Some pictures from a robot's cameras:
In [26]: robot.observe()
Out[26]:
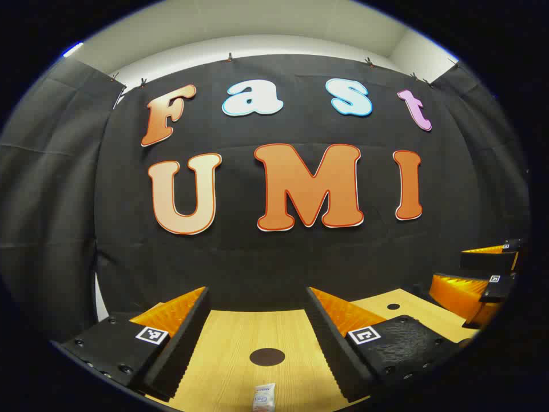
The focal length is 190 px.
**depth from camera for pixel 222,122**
around 658 millimeters

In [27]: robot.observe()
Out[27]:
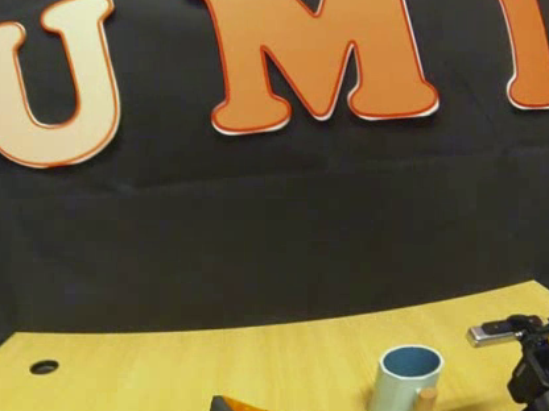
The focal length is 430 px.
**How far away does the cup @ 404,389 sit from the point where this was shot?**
around 465 millimeters

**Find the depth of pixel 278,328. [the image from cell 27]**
around 820 millimeters

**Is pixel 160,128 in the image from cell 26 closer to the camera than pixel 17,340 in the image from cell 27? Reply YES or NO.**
YES

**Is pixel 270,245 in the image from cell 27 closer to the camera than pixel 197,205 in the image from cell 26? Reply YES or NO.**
NO

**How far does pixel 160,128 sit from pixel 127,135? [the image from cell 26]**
around 197 millimeters

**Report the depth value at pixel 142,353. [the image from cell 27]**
around 728 millimeters

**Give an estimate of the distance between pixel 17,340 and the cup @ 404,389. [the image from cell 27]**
around 786 millimeters

